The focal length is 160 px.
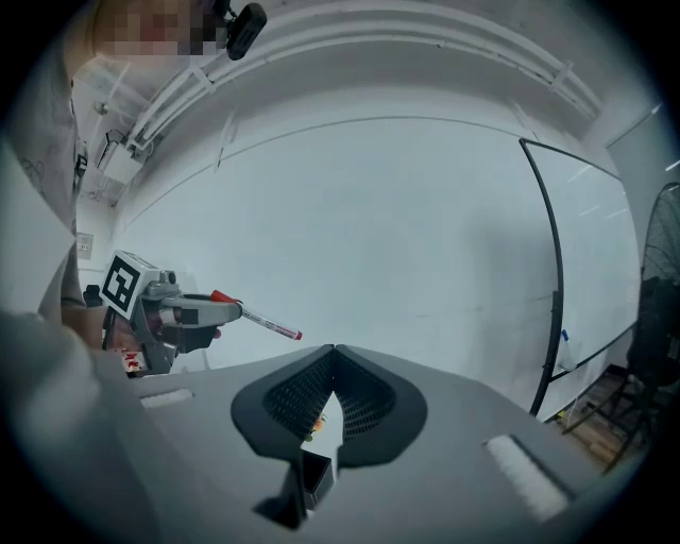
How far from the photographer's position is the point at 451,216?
1.982 feet

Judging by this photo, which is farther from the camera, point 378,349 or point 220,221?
point 220,221

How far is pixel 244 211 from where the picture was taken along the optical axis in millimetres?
793

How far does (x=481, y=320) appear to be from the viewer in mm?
546

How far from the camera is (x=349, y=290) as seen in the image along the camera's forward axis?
660 mm

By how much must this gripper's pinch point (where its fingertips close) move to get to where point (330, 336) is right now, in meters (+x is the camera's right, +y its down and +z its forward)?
(-0.032, 0.231, 0.551)

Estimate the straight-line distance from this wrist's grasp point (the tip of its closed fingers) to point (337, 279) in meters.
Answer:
0.57

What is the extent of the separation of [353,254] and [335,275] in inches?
4.63

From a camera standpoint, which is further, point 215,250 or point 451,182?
point 215,250

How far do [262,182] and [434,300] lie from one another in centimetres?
104.3

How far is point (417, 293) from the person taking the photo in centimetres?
61.1

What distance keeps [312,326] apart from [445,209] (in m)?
0.78

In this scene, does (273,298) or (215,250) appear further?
(215,250)

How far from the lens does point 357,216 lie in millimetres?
678

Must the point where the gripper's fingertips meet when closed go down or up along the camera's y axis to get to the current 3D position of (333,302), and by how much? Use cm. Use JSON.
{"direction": "down", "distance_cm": 8.3}

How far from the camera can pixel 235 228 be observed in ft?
2.61

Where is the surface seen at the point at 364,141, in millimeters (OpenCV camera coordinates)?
(130, -669, 701)

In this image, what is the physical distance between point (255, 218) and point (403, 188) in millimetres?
749

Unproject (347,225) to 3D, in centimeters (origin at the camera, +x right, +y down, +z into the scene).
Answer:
(3.4, -19.3, 68.3)

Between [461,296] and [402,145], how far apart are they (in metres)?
0.78

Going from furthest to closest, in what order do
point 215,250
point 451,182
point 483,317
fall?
point 215,250
point 451,182
point 483,317

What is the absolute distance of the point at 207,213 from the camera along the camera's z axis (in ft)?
2.82

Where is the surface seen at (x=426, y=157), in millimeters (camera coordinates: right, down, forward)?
(426, -553, 639)

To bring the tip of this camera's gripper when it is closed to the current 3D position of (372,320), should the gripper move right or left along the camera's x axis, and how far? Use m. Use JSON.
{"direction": "right", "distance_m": 0.139}

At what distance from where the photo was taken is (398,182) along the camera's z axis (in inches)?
25.83

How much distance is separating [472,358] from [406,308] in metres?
0.40

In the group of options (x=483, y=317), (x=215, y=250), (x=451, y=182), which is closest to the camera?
(x=483, y=317)
